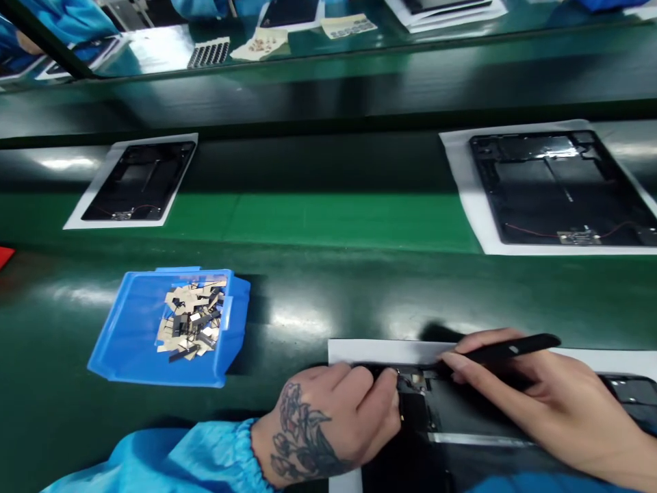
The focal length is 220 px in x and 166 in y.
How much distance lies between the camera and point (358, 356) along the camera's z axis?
225mm

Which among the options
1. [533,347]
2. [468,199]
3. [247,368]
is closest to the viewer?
[533,347]

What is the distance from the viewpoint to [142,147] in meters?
0.41

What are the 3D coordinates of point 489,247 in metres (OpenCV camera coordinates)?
(0.188, 0.001, 0.281)

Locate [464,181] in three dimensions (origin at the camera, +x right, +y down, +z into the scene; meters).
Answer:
(0.187, -0.119, 0.329)

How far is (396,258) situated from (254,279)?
0.596 feet

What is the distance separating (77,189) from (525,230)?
2.440ft

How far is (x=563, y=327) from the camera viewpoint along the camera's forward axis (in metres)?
0.23

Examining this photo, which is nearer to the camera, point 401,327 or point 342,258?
point 401,327

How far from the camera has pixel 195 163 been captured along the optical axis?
41.4 cm

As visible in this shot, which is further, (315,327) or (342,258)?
(342,258)

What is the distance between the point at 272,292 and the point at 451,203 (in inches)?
12.25

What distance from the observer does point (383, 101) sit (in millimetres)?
858

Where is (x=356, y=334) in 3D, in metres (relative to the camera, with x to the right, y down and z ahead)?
(0.029, 0.125, 0.237)

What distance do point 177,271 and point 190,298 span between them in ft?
0.22

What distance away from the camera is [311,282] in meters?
0.27

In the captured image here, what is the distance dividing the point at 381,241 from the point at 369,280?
73mm

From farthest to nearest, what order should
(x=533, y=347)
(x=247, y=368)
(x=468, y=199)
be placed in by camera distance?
(x=468, y=199), (x=247, y=368), (x=533, y=347)

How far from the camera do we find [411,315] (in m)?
0.24

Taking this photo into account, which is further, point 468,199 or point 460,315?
point 468,199

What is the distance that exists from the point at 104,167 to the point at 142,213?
202 millimetres

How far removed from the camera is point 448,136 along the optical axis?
1.209 feet

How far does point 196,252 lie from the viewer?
0.963ft
